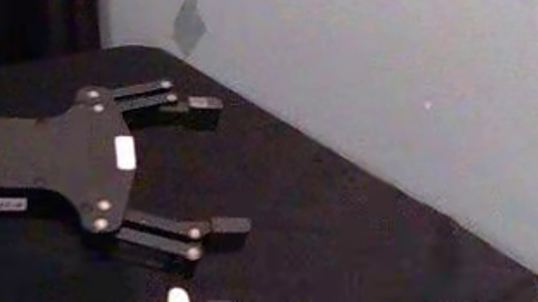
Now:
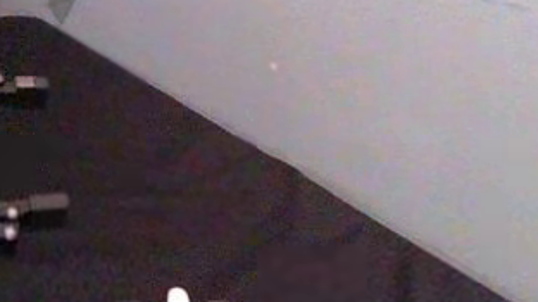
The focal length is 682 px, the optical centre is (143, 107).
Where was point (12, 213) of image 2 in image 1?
[195, 233]
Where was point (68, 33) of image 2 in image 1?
[194, 65]
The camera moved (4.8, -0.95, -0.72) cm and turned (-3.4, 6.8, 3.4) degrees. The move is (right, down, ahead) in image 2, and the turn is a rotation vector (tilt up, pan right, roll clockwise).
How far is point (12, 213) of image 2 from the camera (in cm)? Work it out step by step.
Match in image 1: (195, 233)
Lens distortion: small
Without the rotation = (195, 233) rotated by (3.4, -6.8, -3.4) degrees = (120, 190)
Disparity in x = 120 - 12 = 108 px
Pixels from centre = 120 - 143 = -23 px
Depth = (focal length · move right - pixels from centre · move ahead) / disparity = (682 · 4.8 - (-23) · (-0.72)) / 108 = (3273.6 - 16.56) / 108 = 3257.04 / 108 = 30.2 cm
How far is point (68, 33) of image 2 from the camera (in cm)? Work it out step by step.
Match in image 1: (194, 65)
Lens distortion: small
Without the rotation = (194, 65) rotated by (3.4, -6.8, -3.4) degrees = (109, 24)
Disparity in x = 109 - 68 = 41 px
Pixels from centre = 109 - 143 = -34 px
Depth = (focal length · move right - pixels from centre · move ahead) / disparity = (682 · 4.8 - (-34) · (-0.72)) / 41 = (3273.6 - 24.48) / 41 = 3249.12 / 41 = 79.2 cm
